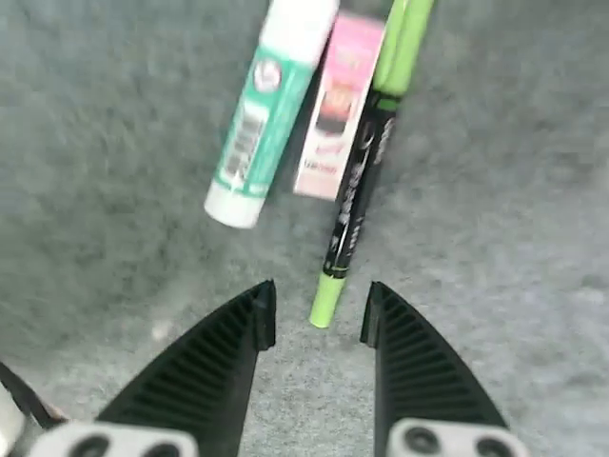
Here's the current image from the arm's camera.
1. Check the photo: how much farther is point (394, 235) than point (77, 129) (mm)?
28 millimeters
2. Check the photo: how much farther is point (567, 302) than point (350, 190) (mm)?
37 millimeters
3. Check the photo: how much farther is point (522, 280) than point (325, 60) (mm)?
54 millimeters
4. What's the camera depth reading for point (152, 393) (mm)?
85 millimeters
